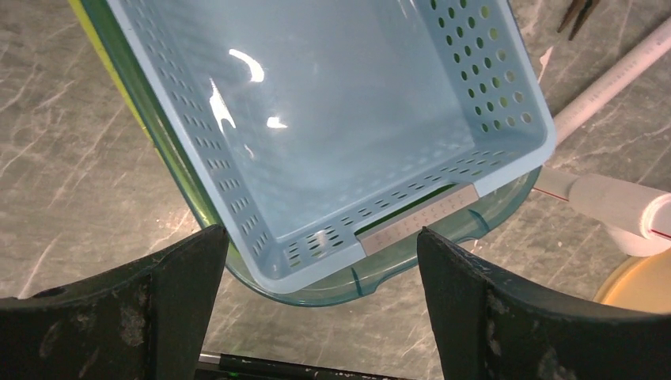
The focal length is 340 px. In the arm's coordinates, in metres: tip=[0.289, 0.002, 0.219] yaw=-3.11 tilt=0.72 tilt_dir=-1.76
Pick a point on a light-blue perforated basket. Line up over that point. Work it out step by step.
Light-blue perforated basket: at (357, 112)
Going straight down, the gripper lands at: (297, 182)
Offset right in the picture ≈ 0.050 m
Offset up in the picture ≈ 0.056 m
Picture right, in the arm's axes = (cos(yaw), sin(yaw)) = (cos(-3.11), sin(-3.11)) = (-1.000, -0.032)
Picture up, in the arm's axes = (-sin(yaw), cos(yaw)) = (0.032, -1.000)
Move = offset right × picture right + offset up × picture up = 0.050 × (-1.000, -0.032) + 0.056 × (0.032, -1.000) = (-0.048, -0.058) m
Target = tip + move = (0.289, 0.002) + (-0.048, -0.058) = (0.241, -0.056) m
Distance to move = √((-0.048)² + (-0.058)²) = 0.075 m
Already lined up (within 0.02 m)? 0.075 ≥ 0.02, so no
